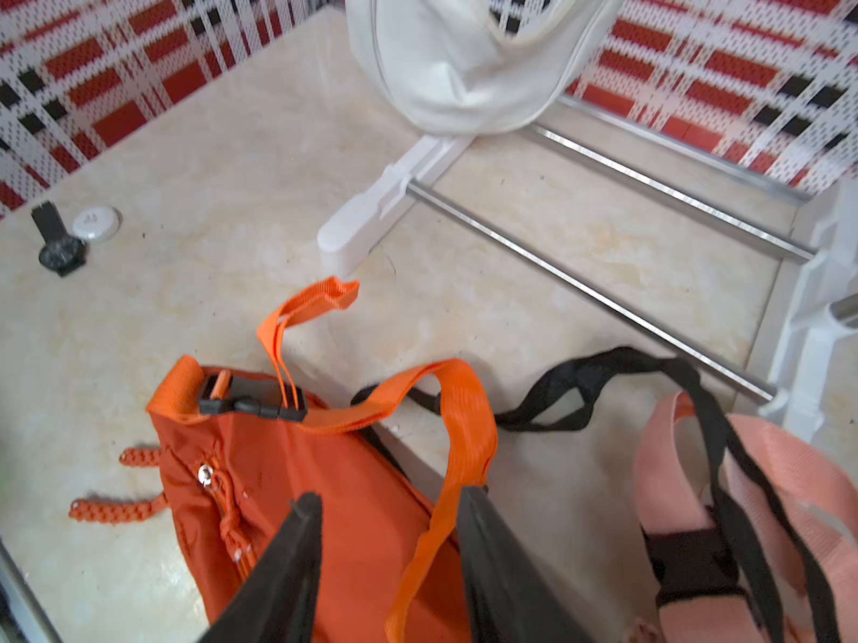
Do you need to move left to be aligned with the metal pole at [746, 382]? no
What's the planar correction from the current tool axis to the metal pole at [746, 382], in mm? It's 280 mm to the right and 82 mm down in the gripper's frame.
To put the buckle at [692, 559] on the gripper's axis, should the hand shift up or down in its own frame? To aim directly at the buckle at [692, 559], the end effector must shift, in its own frame, down.
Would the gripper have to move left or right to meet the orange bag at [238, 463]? Going by the photo, left.
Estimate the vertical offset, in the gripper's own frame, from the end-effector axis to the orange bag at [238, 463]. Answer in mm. The TCP, moving up or down in the gripper's own frame to center on the orange bag at [238, 463], needs to go 97 mm down.
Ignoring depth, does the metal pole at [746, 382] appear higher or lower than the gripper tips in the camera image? In the camera image, the metal pole at [746, 382] appears higher than the gripper tips.
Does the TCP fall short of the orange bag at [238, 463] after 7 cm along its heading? yes
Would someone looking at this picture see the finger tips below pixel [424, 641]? No.
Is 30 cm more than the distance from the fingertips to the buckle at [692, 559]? yes
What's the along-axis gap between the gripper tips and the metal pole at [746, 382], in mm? It's 171 mm.
